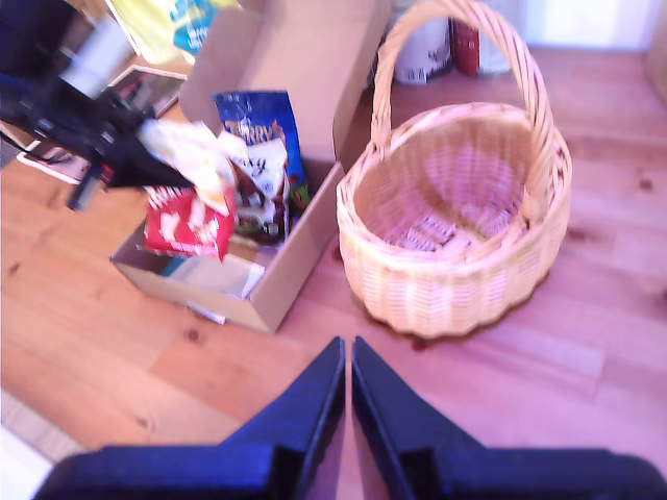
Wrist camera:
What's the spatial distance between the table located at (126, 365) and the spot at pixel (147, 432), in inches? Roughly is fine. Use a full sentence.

distance from the table located at (126, 365) to the spot at pixel (147, 432) is roughly 4 inches

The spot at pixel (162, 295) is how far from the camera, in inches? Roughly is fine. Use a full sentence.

Relative to the camera, the spot at pixel (162, 295) sits at a depth of 22 inches.

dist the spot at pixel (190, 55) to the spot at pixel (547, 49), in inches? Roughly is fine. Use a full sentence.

The spot at pixel (547, 49) lies at a distance from the spot at pixel (190, 55) of about 25 inches.

